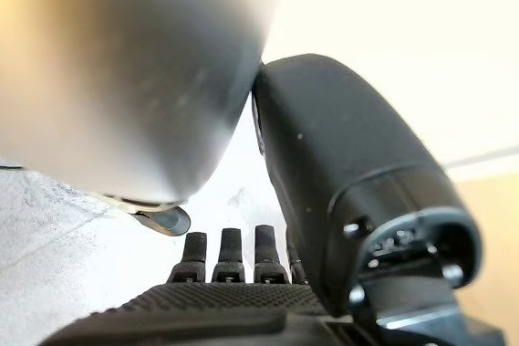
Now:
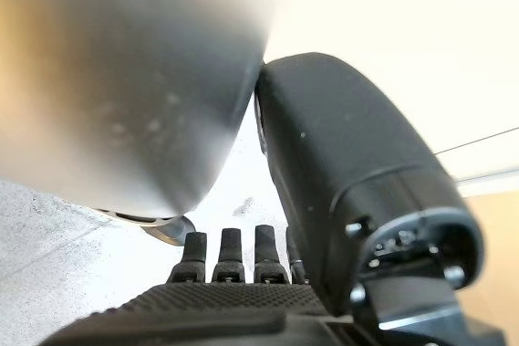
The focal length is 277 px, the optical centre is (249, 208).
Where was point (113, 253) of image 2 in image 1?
[108, 245]
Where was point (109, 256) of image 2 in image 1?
[105, 247]
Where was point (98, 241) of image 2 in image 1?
[92, 233]
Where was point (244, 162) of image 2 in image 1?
[238, 151]
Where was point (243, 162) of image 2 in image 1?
[237, 152]
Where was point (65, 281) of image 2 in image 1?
[60, 274]
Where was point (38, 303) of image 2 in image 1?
[35, 296]
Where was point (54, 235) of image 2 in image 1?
[48, 227]
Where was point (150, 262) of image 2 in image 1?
[145, 253]
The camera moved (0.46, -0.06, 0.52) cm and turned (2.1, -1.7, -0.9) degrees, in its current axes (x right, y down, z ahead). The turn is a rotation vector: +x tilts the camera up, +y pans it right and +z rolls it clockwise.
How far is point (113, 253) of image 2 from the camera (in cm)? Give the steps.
In image 1: (108, 245)
Lens distortion: small
Corrected for the turn = (108, 245) rotated by (-2.1, 1.7, 0.9) degrees = (117, 253)
Shift in x = 117 - 113 = 4 px, too small to triangulate
Depth: about 51.9 cm
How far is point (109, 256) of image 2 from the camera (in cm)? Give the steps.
In image 1: (105, 247)
Lens distortion: small
Corrected for the turn = (105, 247) rotated by (-2.1, 1.7, 0.9) degrees = (114, 255)
Shift in x = 114 - 109 = 5 px, too small to triangulate
Depth: about 51.7 cm
